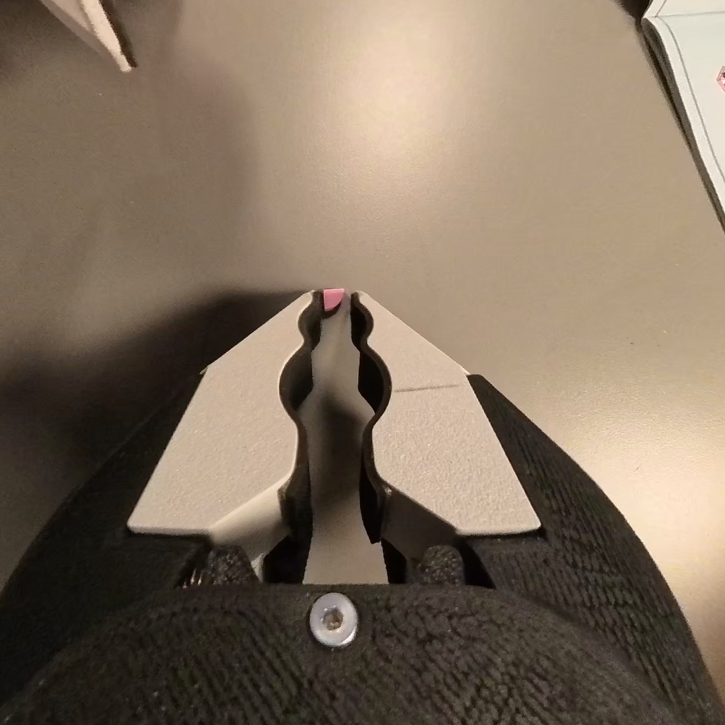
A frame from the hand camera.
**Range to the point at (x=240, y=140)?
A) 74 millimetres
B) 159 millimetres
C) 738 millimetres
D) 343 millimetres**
B) 159 millimetres

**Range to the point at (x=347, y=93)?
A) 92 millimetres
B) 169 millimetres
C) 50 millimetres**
B) 169 millimetres

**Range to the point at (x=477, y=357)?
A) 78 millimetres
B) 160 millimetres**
B) 160 millimetres

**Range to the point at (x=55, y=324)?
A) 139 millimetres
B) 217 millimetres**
A) 139 millimetres

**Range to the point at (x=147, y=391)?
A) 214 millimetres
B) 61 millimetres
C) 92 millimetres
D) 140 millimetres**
D) 140 millimetres

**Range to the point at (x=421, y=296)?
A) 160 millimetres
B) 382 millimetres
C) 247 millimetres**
A) 160 millimetres

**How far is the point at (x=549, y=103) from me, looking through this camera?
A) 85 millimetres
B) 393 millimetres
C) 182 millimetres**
C) 182 millimetres

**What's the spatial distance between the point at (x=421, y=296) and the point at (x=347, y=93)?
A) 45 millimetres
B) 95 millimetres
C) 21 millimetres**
B) 95 millimetres

